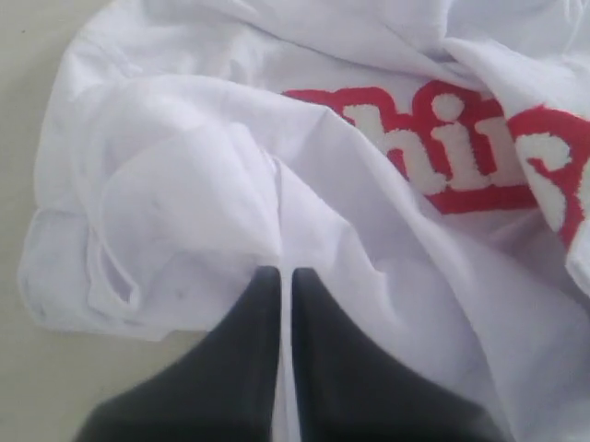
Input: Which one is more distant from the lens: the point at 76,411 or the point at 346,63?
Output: The point at 346,63
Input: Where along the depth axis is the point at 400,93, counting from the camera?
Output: 28 cm
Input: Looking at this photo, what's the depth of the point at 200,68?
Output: 29 cm
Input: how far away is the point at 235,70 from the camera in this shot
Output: 28 cm
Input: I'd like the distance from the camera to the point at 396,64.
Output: 28 cm
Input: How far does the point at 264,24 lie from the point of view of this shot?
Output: 30 cm
